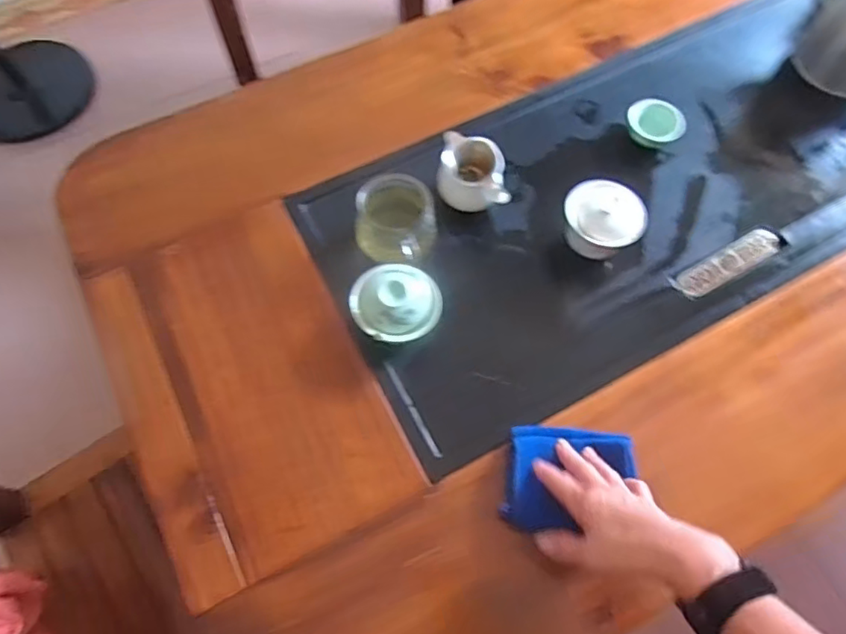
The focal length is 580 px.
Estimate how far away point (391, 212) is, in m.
0.620
